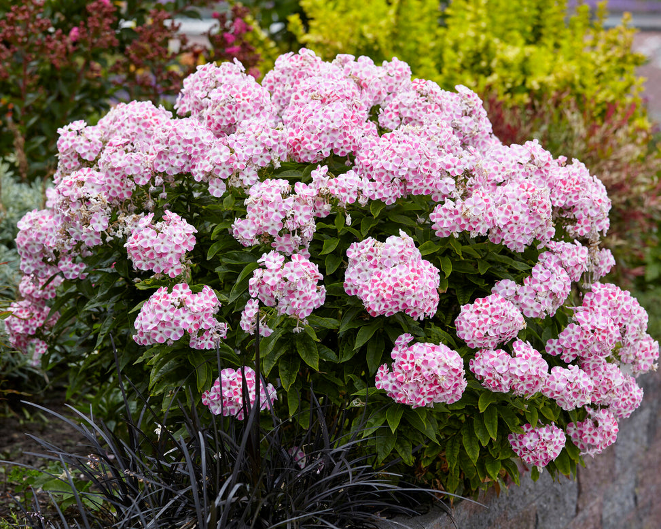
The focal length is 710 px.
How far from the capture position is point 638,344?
300 cm

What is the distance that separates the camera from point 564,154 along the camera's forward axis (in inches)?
202

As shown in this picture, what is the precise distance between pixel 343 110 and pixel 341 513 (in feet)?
4.79

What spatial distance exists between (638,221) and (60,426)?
4149 millimetres

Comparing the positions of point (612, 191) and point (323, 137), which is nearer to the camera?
point (323, 137)

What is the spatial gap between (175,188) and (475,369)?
140 cm

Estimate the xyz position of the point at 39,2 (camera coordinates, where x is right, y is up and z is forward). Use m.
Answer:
(-1.96, 1.77, 4.78)

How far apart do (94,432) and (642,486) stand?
11.8ft

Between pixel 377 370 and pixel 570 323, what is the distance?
854mm

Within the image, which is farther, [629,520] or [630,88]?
[630,88]

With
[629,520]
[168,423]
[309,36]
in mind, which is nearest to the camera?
[168,423]

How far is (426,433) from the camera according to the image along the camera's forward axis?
2.48 m

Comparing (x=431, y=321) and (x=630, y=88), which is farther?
(x=630, y=88)

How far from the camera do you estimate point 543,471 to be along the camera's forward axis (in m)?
3.41

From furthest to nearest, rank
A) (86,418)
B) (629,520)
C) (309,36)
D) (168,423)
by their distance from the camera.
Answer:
(309,36) > (629,520) > (168,423) > (86,418)

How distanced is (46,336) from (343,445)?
161 centimetres

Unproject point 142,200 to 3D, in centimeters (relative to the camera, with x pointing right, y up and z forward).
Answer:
(-76, 26, 287)

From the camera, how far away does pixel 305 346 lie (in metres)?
2.54

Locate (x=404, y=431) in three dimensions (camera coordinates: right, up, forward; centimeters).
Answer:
(27, -61, 258)

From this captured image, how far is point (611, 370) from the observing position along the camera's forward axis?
285 centimetres

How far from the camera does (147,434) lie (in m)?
2.81

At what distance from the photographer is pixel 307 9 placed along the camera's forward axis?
618 cm

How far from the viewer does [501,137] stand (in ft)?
15.8
